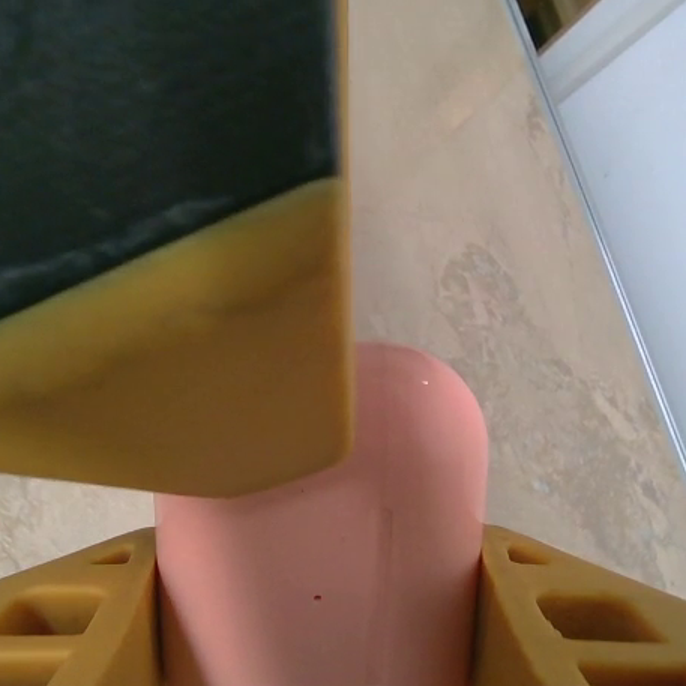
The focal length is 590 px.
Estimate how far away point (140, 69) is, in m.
0.05
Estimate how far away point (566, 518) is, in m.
0.39
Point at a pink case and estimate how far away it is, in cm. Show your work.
Pixel: (321, 592)
Opposite edges: (158, 526), (481, 526)
Apparent span = 481 - 158 = 323 px
True span: about 4.2 cm
Distance = focal length * true span / apparent span = 590 * 4.2 / 323 = 7.7 cm
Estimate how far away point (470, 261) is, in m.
0.43
